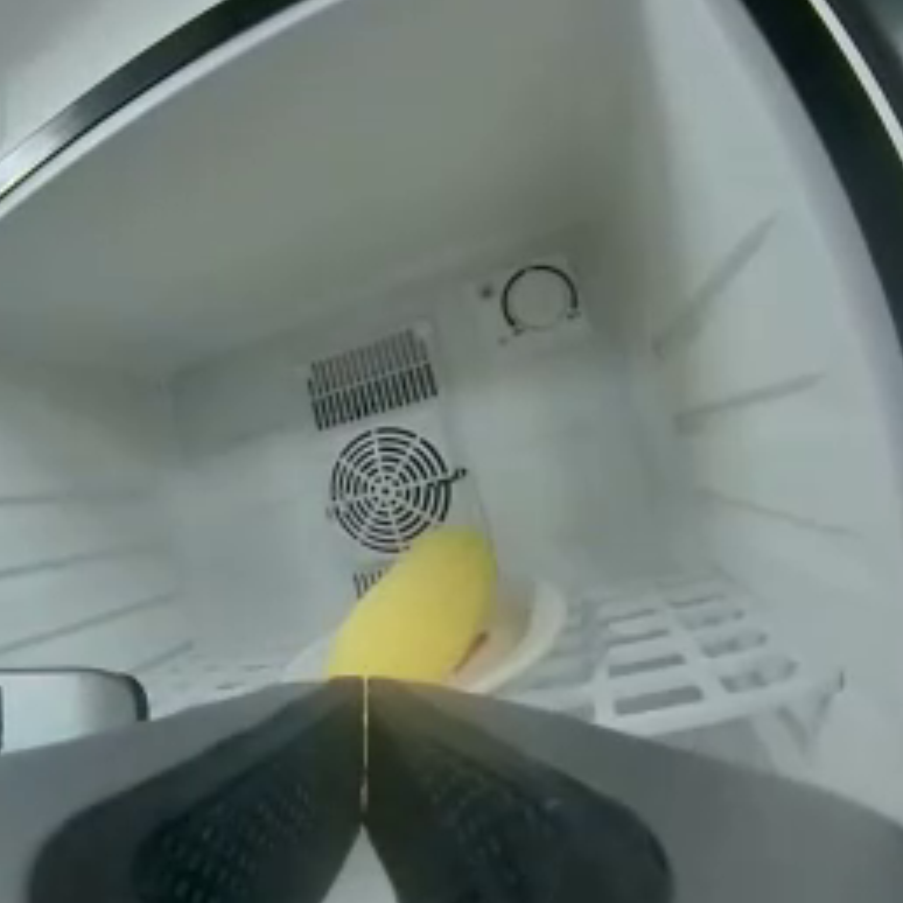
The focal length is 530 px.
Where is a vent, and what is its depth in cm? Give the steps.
Pixel: (372, 379)
Endpoints: (311, 396), (432, 361)
Span in the image = sqrt((432 - 311)^2 + (396 - 361)^2) = 126 px
True span: about 8.7 cm
Distance = focal length * true span / span in the image = 530 * 8.7 / 126 = 36.6 cm
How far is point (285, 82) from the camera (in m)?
0.162
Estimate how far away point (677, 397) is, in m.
0.244
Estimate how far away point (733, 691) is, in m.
0.136
